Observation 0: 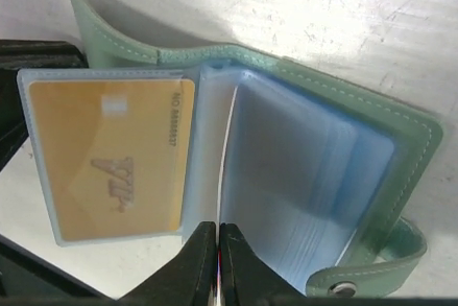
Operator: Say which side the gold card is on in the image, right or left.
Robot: Left
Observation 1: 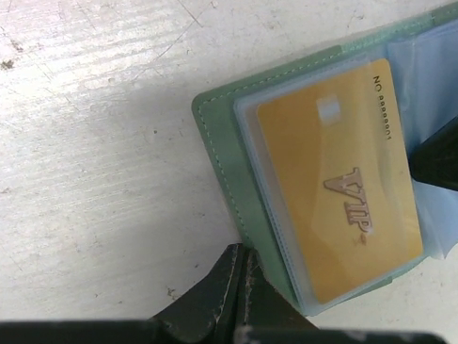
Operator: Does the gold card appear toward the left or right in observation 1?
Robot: Right
